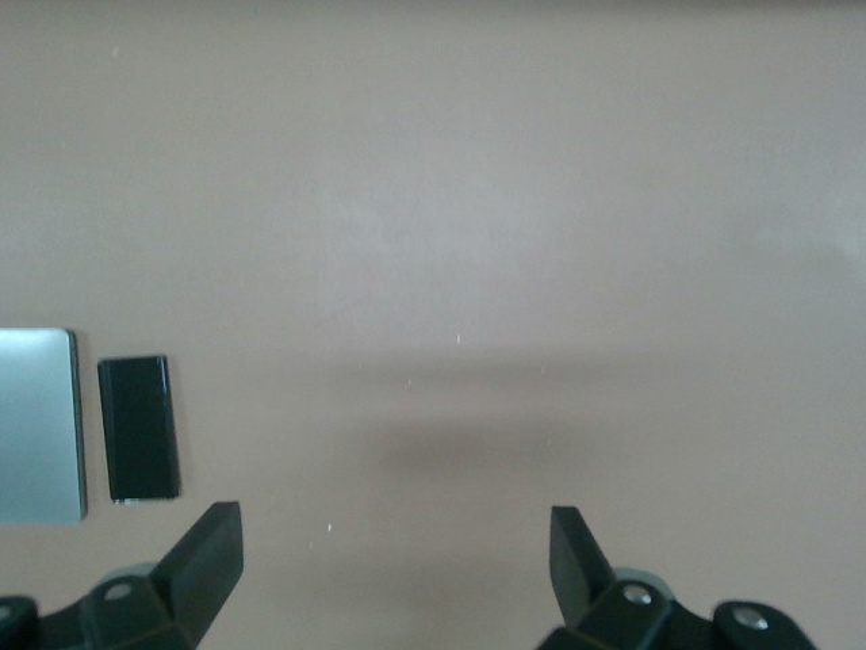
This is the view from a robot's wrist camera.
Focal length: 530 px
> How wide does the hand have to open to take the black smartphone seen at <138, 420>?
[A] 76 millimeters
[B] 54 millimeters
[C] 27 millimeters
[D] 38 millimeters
A
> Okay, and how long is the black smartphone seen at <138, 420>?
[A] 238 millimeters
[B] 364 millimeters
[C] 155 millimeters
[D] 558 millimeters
C
